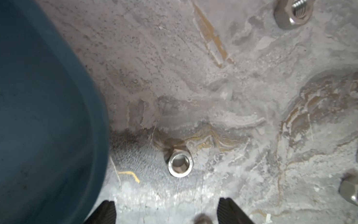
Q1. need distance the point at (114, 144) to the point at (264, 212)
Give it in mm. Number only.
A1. 155

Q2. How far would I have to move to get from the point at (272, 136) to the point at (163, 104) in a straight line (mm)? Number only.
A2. 105

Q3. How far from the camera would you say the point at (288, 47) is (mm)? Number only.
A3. 149

